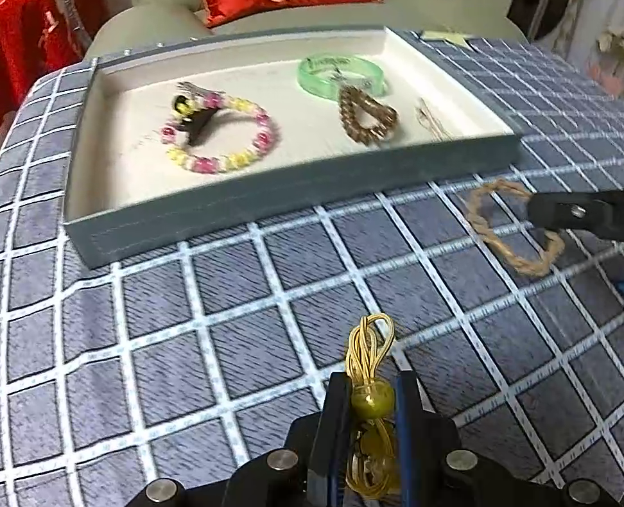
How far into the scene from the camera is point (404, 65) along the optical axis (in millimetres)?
355

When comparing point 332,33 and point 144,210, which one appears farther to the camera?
point 332,33

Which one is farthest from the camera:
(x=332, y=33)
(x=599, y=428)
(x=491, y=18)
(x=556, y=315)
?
(x=491, y=18)

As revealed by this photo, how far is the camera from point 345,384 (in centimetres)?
10.5

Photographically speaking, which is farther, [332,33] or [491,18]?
[491,18]

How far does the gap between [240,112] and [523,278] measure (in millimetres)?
229

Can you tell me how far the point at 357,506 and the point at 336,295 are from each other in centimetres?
9.8

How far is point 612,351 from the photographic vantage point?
0.171 m

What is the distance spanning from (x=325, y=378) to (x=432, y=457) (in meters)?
0.092

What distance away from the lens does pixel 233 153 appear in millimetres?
252

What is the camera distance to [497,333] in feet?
0.586

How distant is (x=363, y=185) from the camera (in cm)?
22.7

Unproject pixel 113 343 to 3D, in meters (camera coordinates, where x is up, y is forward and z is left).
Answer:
(-0.040, 0.168, 0.095)

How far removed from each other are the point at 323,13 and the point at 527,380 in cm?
81.8

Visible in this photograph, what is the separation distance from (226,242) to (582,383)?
0.661 feet

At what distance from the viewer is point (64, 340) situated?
0.546 ft

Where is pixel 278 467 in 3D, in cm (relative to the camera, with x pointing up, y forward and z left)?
(-4.3, 7.2, 0.8)

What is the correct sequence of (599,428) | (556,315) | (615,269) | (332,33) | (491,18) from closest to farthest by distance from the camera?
(599,428) < (556,315) < (615,269) < (332,33) < (491,18)

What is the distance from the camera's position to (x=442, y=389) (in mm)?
159

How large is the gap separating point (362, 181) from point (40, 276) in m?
0.196

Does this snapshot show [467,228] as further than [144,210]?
Yes

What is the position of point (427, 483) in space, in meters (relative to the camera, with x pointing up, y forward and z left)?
(-0.045, 0.065, -0.021)

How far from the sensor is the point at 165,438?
0.466ft
